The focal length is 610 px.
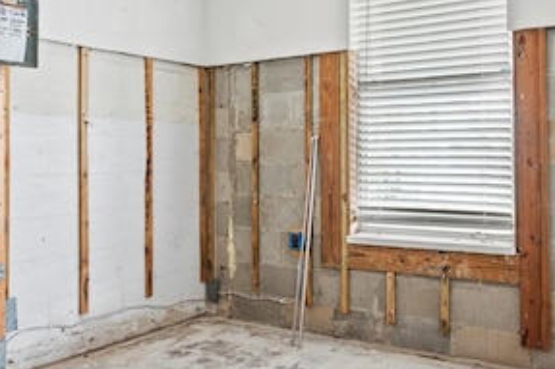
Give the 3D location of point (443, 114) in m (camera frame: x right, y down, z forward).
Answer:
(1.06, -0.44, 3.76)

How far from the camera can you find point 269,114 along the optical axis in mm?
4669

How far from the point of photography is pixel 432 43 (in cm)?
381

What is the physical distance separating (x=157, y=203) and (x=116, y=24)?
4.25 feet

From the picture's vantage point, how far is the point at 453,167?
373cm

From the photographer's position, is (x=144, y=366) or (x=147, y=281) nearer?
(x=144, y=366)

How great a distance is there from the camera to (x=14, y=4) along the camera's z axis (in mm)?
3878

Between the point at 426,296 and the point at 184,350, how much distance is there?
165cm

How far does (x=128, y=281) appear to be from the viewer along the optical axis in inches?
180

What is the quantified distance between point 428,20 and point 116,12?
214 cm

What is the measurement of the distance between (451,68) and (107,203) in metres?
2.50

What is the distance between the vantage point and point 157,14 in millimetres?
4757

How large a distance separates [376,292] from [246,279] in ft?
3.84

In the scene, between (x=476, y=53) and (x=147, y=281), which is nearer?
(x=476, y=53)

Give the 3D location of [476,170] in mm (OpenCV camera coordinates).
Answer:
(1235, -84, 3622)

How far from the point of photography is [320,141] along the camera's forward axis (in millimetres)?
4340

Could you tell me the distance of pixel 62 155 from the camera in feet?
13.8

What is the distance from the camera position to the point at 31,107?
4037 mm

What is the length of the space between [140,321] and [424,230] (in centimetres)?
217

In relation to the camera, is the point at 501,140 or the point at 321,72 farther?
the point at 321,72

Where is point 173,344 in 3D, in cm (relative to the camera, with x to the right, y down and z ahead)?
(-68, 111, 437)
